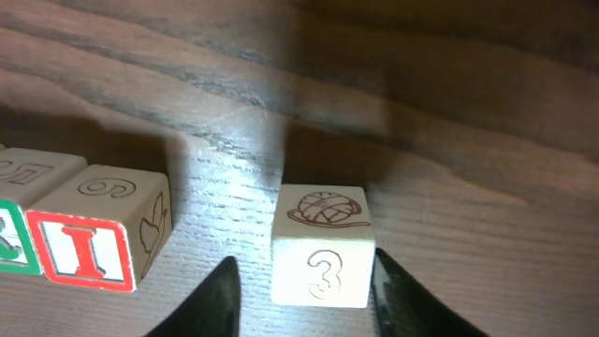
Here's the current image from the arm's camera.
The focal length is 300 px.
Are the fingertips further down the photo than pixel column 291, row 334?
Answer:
No.
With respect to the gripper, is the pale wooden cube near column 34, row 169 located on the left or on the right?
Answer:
The answer is left.
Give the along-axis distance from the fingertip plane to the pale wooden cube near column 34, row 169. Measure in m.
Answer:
0.018 m forward.
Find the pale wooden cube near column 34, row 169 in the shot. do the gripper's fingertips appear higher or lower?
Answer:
In the shot, the gripper's fingertips appear lower than the pale wooden cube near column 34, row 169.
